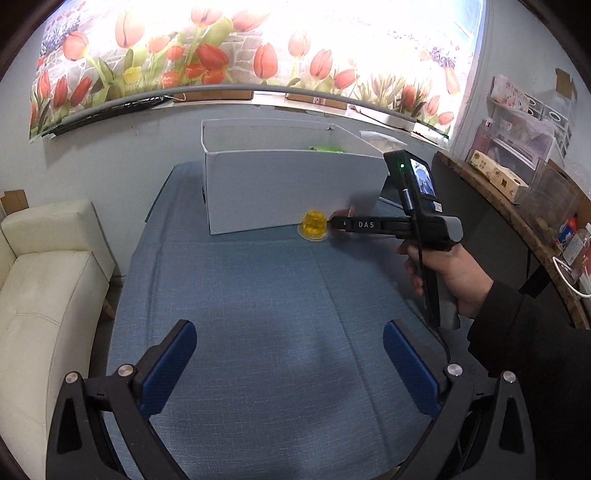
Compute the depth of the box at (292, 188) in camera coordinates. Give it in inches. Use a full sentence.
In this image, the depth of the box at (292, 188) is roughly 12 in.
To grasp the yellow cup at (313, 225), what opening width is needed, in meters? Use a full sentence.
The physical width of the yellow cup at (313, 225) comes out to 0.04 m.
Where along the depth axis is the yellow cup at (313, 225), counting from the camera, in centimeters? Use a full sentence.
The distance between the lens and the yellow cup at (313, 225) is 33 cm.
